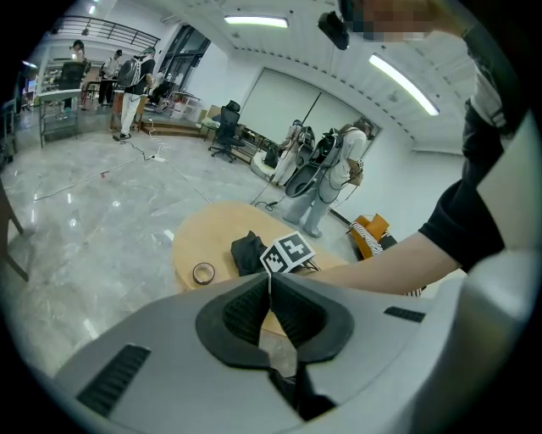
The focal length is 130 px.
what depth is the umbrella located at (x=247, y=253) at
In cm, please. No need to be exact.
37 centimeters.
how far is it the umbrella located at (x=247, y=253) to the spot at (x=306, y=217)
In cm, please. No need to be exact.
178 centimeters.
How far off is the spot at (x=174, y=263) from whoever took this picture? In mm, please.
280 millimeters.
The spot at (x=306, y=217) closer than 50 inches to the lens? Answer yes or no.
No.
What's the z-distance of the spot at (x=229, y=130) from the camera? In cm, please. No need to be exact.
227 centimeters.
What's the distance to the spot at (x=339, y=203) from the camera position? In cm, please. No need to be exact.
312 centimeters.
